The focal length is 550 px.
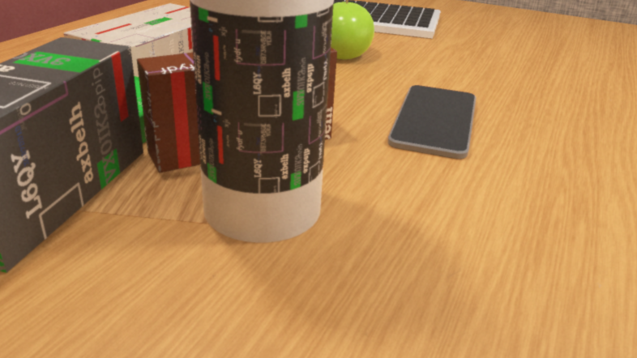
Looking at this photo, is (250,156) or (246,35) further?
(250,156)

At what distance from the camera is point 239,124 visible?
1.096 ft

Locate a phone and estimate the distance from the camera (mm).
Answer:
[434, 122], 544 mm

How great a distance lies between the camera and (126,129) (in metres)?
0.443

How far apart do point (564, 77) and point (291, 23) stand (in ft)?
1.678

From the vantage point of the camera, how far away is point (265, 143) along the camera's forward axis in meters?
0.340

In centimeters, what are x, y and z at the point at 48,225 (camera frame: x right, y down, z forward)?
(-18.3, 3.2, 36.9)

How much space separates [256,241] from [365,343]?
0.109 metres

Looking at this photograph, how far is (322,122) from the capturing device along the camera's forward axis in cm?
36.3

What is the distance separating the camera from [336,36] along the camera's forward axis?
2.221 feet

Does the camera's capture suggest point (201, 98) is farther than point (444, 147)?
No

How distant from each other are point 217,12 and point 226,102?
0.175 feet

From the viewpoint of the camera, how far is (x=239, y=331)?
1.017 ft

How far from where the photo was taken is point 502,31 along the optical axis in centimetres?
86.8

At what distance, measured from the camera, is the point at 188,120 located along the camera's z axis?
0.440m

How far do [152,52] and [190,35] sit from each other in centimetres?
6.6

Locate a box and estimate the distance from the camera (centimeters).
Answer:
(32,147), 34.1 centimeters

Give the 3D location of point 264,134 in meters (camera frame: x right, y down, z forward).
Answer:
(-0.033, -0.028, 0.337)

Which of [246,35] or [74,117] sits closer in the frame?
[246,35]
